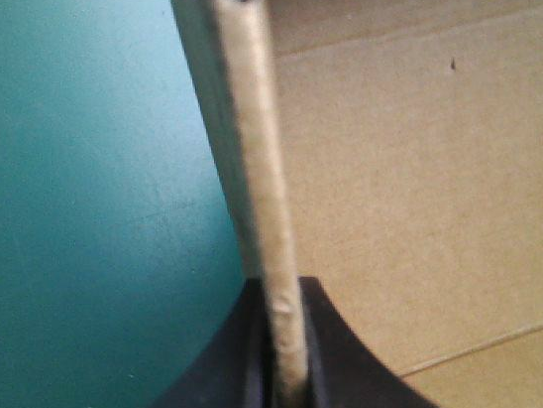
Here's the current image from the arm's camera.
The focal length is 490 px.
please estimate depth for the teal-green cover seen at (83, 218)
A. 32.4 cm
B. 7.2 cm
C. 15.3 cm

A

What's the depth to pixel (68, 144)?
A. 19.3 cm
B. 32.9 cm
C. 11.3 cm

B

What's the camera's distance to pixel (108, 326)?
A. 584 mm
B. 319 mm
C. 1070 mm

B

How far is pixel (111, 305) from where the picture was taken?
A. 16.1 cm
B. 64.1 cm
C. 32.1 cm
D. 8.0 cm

C

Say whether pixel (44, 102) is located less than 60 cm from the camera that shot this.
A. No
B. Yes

B

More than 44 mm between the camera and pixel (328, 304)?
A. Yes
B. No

A

